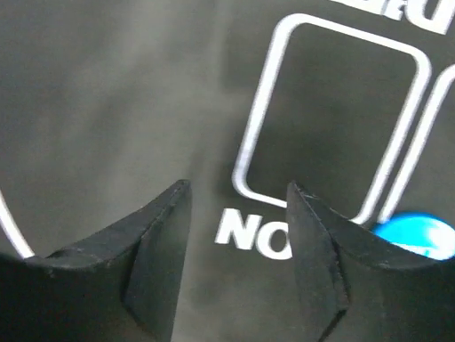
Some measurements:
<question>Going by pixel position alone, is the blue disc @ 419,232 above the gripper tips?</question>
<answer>no</answer>
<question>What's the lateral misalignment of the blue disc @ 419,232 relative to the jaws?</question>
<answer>right: 3.6 inches</answer>
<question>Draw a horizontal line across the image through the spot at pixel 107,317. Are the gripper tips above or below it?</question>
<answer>above</answer>
